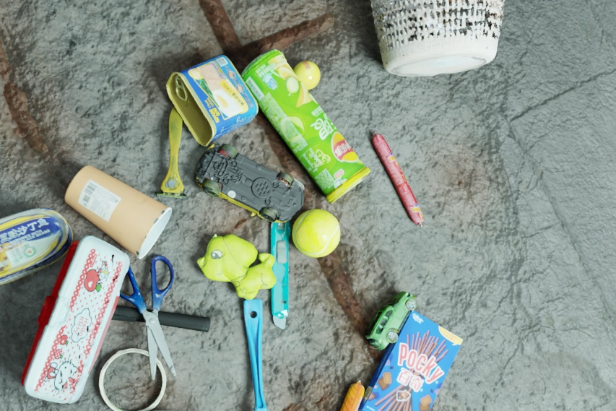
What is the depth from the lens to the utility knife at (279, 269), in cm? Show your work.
Edge pixels: (280, 222), (280, 328)
Physical size across the line of sight ≈ 14.5 cm
Apparent size = 328 - 222 = 106 px
Focal length ≈ 660 px
Depth = focal length × physical size / apparent size = 660 × 14.5 / 106 = 90.3 cm
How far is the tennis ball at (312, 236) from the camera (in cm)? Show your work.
Edge pixels: (291, 233), (340, 233)
Physical size across the line of sight ≈ 6.7 cm
Apparent size = 340 - 291 = 49 px
Depth = focal length × physical size / apparent size = 660 × 6.7 / 49 = 90.2 cm
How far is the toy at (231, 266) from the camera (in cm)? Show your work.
Edge pixels: (206, 246), (273, 286)
Physical size across the line of sight ≈ 10.4 cm
Apparent size = √((273 - 206)² + (286 - 246)²) = 78 px
Depth = focal length × physical size / apparent size = 660 × 10.4 / 78 = 88.0 cm
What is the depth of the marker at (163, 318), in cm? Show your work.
Edge pixels: (114, 311), (210, 324)
Physical size across the line of sight ≈ 12.7 cm
Apparent size = √((210 - 114)² + (324 - 311)²) = 97 px
Depth = focal length × physical size / apparent size = 660 × 12.7 / 97 = 86.4 cm
